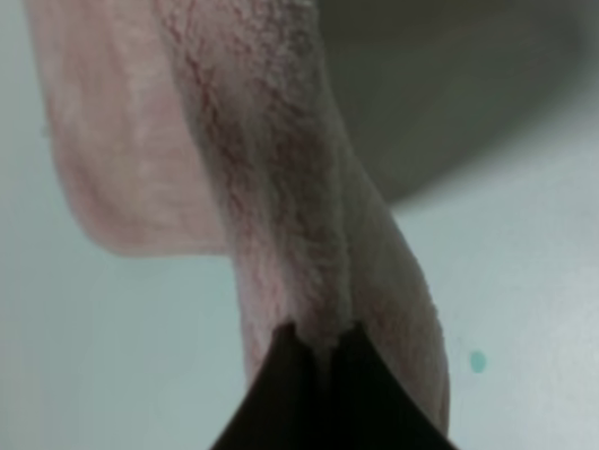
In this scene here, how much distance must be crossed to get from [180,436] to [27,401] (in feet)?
0.495

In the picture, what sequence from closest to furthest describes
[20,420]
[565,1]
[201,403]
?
1. [565,1]
2. [201,403]
3. [20,420]

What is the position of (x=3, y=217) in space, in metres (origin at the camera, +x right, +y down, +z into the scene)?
(-0.185, -0.005, 0.430)

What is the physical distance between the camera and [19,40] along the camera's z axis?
1.204 feet

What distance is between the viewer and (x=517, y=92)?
0.231 m

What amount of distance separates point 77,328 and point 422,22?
0.285m

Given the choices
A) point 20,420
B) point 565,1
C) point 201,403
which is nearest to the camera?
point 565,1

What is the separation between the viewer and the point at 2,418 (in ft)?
1.675

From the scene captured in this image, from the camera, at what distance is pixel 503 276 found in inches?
9.99

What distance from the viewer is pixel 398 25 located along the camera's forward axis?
24.7 centimetres

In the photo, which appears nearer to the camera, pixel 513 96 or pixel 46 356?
pixel 513 96

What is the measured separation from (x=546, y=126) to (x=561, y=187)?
2.1cm

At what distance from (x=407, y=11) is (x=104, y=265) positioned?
0.751 ft

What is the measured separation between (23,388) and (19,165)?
0.550 ft

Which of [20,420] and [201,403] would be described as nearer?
[201,403]

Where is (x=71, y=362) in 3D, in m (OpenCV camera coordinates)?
(-0.142, 0.086, 0.432)

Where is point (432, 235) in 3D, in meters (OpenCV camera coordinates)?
(0.051, 0.004, 0.265)

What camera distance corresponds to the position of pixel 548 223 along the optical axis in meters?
0.238

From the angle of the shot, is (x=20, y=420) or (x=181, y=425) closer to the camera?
(x=181, y=425)

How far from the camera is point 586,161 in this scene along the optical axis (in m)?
0.225

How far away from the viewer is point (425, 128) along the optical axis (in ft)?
0.832

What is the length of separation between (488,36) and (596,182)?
5.9 centimetres

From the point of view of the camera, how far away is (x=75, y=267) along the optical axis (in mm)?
404
